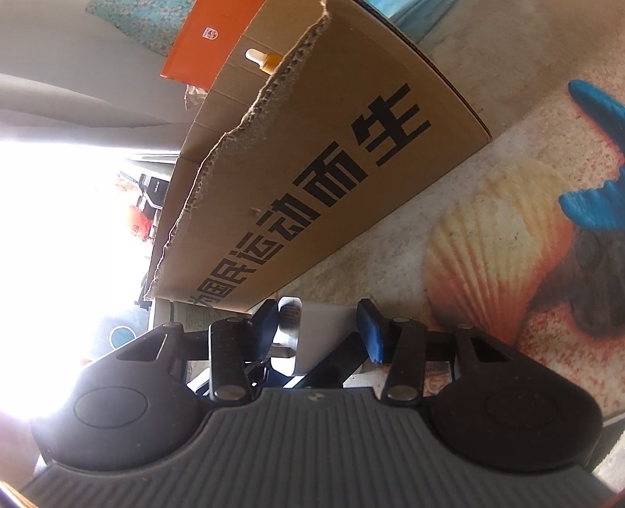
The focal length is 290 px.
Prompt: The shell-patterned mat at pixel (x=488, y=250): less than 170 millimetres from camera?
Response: Yes

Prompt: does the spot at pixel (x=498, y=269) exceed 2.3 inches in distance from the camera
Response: Yes

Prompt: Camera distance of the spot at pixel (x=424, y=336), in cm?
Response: 8.4 centimetres

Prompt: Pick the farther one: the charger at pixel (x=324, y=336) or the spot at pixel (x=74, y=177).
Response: The spot at pixel (x=74, y=177)

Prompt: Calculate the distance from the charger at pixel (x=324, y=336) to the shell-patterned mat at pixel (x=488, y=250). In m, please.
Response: 0.089 metres

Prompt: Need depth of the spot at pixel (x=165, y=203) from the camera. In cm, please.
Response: 33.9 centimetres

